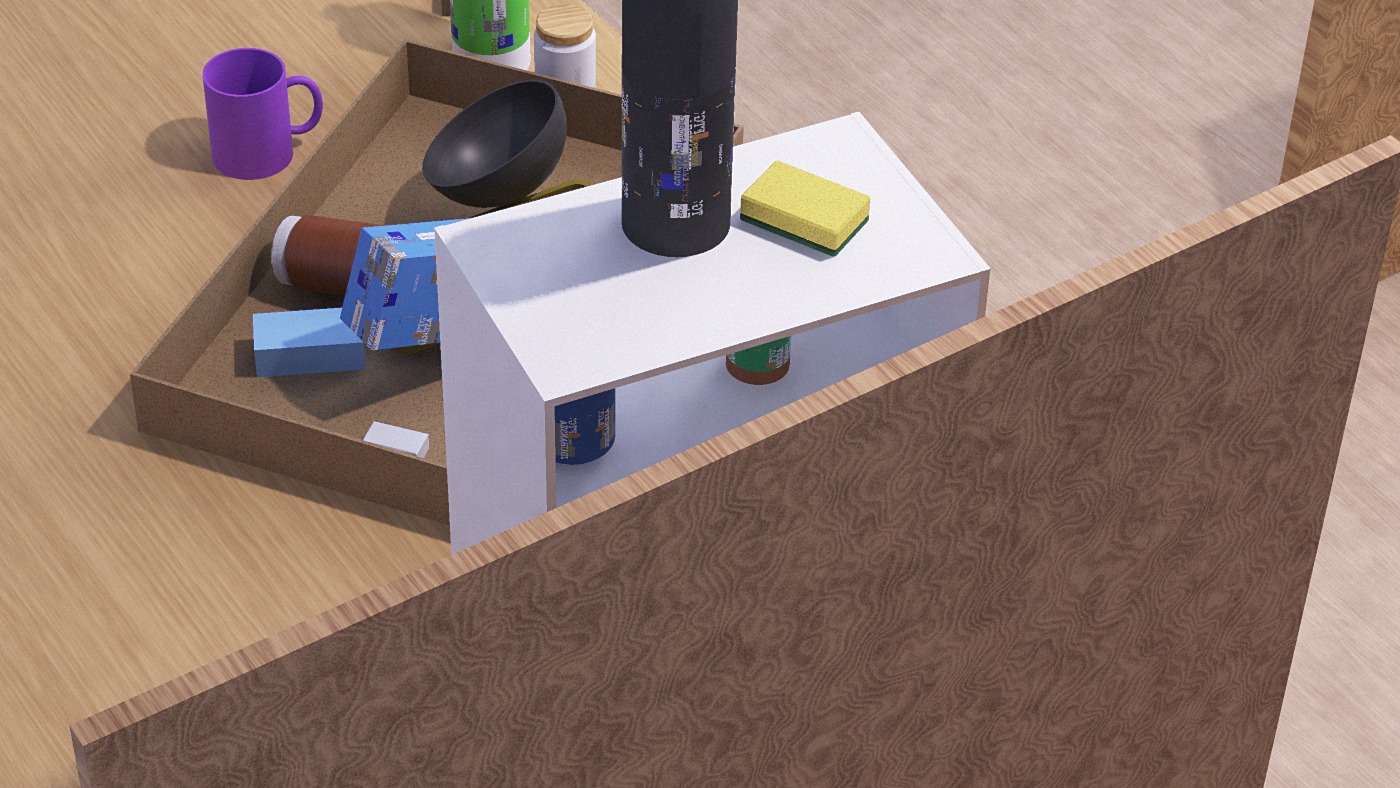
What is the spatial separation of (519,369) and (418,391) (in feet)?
2.271

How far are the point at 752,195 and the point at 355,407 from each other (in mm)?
690

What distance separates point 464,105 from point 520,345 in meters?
1.057

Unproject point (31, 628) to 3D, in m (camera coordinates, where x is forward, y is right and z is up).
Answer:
(2.696, -0.609, -0.214)

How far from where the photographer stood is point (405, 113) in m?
3.276

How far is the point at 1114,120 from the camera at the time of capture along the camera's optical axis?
176.99 inches

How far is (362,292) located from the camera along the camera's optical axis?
2.847 metres

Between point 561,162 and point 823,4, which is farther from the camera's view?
point 823,4

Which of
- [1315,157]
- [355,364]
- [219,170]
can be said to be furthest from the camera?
[1315,157]

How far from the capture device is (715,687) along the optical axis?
2.222 meters

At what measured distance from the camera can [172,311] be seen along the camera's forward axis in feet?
9.927

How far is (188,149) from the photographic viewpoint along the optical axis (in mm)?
3226

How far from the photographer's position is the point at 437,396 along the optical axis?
2.934 metres

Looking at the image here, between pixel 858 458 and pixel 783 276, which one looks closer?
pixel 858 458

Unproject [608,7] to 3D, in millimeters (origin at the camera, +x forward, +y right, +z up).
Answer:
(4690, -145, 612)

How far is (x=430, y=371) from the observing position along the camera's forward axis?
296.1 centimetres

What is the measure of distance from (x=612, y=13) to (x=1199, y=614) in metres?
2.309
